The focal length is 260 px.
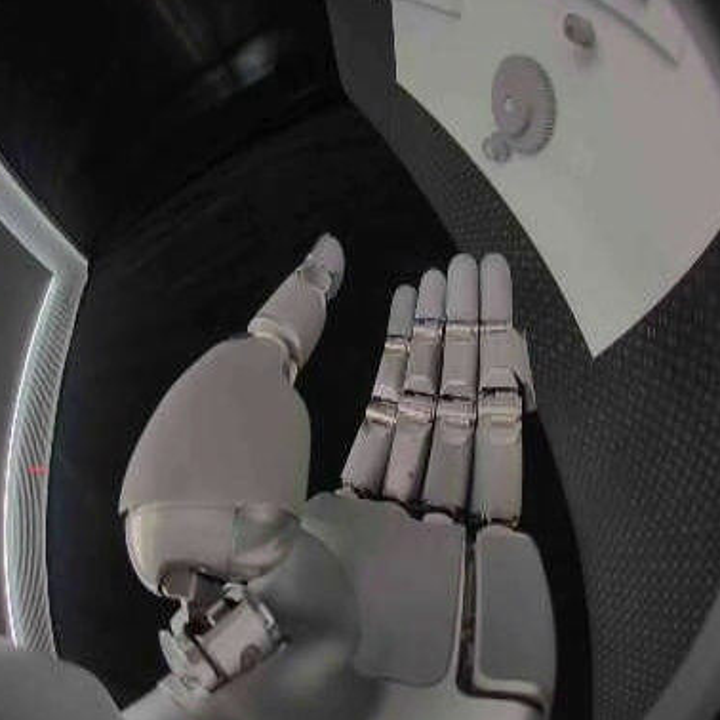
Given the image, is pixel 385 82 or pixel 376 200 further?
pixel 376 200

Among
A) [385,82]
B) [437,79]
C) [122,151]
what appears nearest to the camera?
[437,79]

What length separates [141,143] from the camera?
88.3 cm

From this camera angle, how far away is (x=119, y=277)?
3.541 ft

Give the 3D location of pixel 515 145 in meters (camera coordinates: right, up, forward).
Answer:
(0.114, 0.119, 0.147)

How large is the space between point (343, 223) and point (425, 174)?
2.116 feet

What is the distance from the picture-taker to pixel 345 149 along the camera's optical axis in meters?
1.045

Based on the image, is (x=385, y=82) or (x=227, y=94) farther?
(x=227, y=94)

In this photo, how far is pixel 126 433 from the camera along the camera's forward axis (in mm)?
787

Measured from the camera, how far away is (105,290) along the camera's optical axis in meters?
1.079

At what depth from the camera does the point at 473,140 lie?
0.195 meters

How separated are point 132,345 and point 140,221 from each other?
79.8cm

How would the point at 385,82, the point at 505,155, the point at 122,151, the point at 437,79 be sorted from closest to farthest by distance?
the point at 505,155 → the point at 437,79 → the point at 385,82 → the point at 122,151

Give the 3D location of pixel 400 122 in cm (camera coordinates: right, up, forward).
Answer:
(6.5, 26.8, 31.5)

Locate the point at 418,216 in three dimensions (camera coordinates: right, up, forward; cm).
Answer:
(21.3, 40.5, 87.3)

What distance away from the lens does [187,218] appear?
108.7cm

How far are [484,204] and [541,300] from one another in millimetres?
92

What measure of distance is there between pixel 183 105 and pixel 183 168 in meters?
0.317

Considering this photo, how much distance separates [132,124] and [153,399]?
3.729ft

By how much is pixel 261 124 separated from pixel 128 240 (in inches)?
40.28

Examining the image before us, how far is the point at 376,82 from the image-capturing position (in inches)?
12.61

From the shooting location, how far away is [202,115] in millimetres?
942

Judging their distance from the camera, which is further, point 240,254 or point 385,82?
point 240,254
